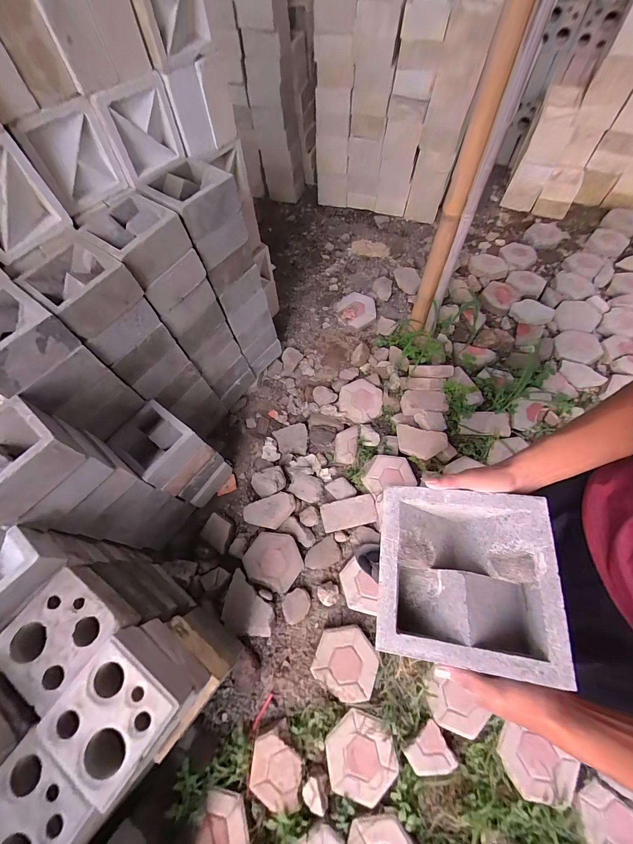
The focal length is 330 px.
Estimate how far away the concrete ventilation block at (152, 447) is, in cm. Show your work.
Endpoints: (129, 420), (192, 479)
Actual span ≈ 27.8 cm
Span in pixels = √((192 - 129)² + (479 - 420)²) = 86 px
Depth = focal length · actual span / span in pixels = 330 · 27.8 / 86 = 106.7 cm
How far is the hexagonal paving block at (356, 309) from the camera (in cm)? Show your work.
Endpoints: (336, 311), (376, 311)
Actual span ≈ 21.6 cm
Span in pixels = 376 - 336 = 40 px
Depth = focal length · actual span / span in pixels = 330 · 21.6 / 40 = 178.2 cm
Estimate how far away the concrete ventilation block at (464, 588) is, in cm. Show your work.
Endpoints: (475, 492), (475, 672)
Actual span ≈ 24.3 cm
Span in pixels = 672 - 492 = 180 px
Depth = focal length · actual span / span in pixels = 330 · 24.3 / 180 = 44.5 cm
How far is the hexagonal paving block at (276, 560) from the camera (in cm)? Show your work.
Endpoints: (290, 535), (257, 585)
Actual span ≈ 21.9 cm
Span in pixels = √((290 - 257)² + (585 - 535)²) = 60 px
Depth = focal length · actual span / span in pixels = 330 · 21.9 / 60 = 120.4 cm
